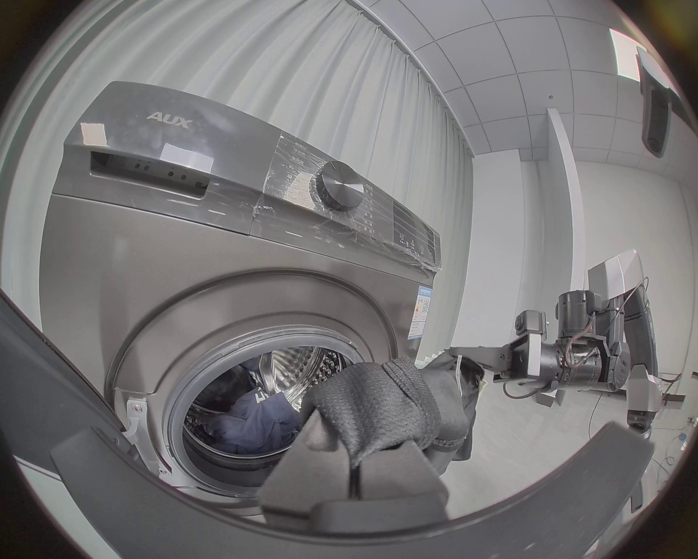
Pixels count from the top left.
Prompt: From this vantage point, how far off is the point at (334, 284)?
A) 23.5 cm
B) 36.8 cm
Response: A

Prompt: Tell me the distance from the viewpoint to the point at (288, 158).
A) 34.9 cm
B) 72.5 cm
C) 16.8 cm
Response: C

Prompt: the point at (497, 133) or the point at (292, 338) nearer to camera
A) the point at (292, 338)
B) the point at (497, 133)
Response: A

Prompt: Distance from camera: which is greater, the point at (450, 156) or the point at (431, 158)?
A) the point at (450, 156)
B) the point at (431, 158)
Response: A

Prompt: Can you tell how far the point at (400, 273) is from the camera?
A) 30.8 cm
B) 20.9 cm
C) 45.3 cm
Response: A

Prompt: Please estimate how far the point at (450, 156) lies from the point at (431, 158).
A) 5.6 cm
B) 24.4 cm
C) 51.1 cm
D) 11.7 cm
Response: C

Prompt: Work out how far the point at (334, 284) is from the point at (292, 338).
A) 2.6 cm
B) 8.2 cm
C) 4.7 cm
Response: B

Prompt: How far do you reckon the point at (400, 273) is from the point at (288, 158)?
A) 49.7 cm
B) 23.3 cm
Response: B

